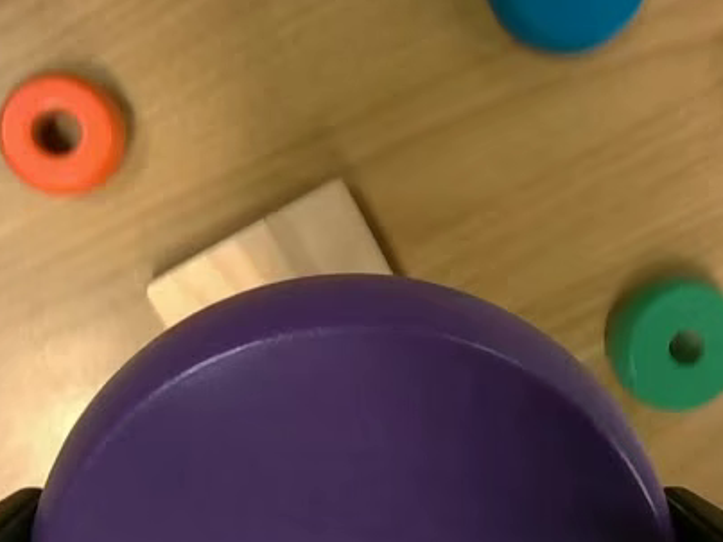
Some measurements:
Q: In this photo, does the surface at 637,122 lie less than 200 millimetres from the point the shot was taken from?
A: No.
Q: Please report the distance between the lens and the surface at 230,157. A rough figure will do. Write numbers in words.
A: Two hundred seventy-four millimetres.
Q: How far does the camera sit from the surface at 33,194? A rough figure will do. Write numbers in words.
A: Two hundred sixty-one millimetres.
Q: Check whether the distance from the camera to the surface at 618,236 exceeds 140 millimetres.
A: Yes.
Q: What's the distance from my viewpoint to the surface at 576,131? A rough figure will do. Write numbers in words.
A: Three hundred two millimetres.
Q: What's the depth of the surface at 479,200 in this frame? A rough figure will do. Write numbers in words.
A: Two hundred ninety-six millimetres.
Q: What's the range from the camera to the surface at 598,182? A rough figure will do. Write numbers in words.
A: Three hundred six millimetres.
